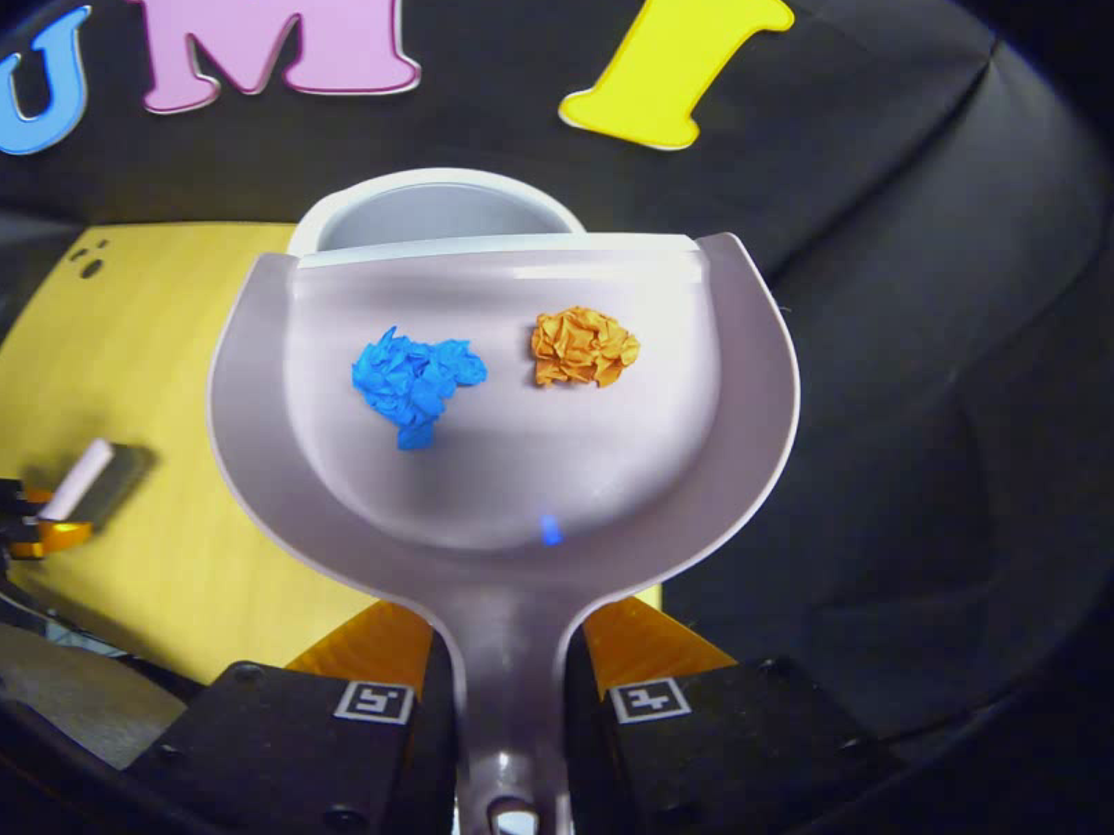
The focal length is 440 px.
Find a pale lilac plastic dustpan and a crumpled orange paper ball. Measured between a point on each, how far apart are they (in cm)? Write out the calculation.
Pale lilac plastic dustpan: pixel (503, 428), depth ≈ 16.8 cm
Crumpled orange paper ball: pixel (581, 347), depth ≈ 16.6 cm
Difference across the image ≈ 4.6 cm
Depth difference = 16.8 - 16.6 = 0.2 cm
Total distance = √(difference across the image² + depth difference²) = √(4.6² + 0.2²) = 4.6 cm
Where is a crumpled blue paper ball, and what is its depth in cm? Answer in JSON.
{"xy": [417, 378], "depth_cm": 17.0}
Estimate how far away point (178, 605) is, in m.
0.304
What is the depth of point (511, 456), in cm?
16.4
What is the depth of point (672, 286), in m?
0.179
